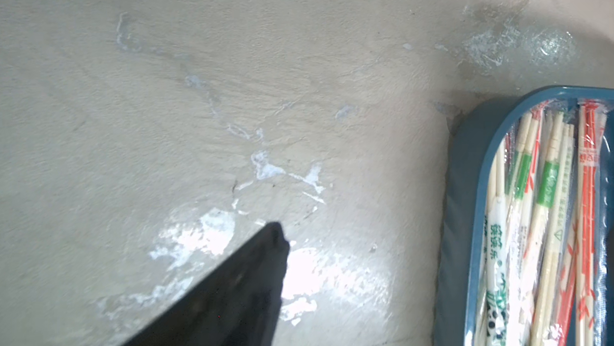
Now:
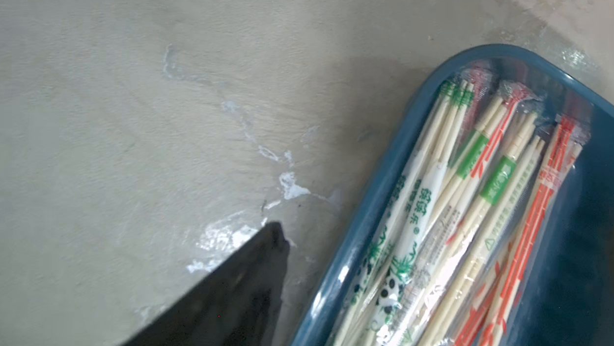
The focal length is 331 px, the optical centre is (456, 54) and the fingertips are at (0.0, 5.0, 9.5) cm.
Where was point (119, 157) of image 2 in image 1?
[67, 137]
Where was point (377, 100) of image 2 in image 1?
[357, 76]
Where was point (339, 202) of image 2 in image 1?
[317, 182]
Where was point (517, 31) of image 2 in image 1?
[499, 7]
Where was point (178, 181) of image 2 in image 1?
[136, 162]
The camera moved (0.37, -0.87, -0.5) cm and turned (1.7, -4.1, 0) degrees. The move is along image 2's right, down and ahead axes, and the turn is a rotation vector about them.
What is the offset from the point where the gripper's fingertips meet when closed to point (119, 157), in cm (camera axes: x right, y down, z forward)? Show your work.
Same point in image 1: (67, 137)
Lens distortion: small, but non-square pixels can throw off triangulation
Depth ≈ 16.4 cm
Right of the camera ≈ -16.8 cm
Down from the camera ≈ 4.8 cm
From the fingertips = (right, down, depth) - fingertips = (-16.8, 4.8, 16.4) - (0.0, 5.0, 9.5) = (-16.8, -0.2, 6.9) cm
Between the fingers? no
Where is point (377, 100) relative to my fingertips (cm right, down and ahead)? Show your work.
Same point in image 1: (357, 76)
Lens distortion: small, but non-square pixels can throw off triangulation
Depth ≈ 20.5 cm
Right of the camera = (x - centre x) * depth / focal length = (377 - 456) * 20.5 / 331 = -4.9 cm
Down from the camera = (y - centre y) * depth / focal length = (100 - 54) * 20.5 / 331 = 2.8 cm
From the fingertips = (right, down, depth) - fingertips = (-4.9, 2.8, 20.5) - (0.0, 5.0, 9.5) = (-4.9, -2.2, 11.0) cm
Between the fingers? no
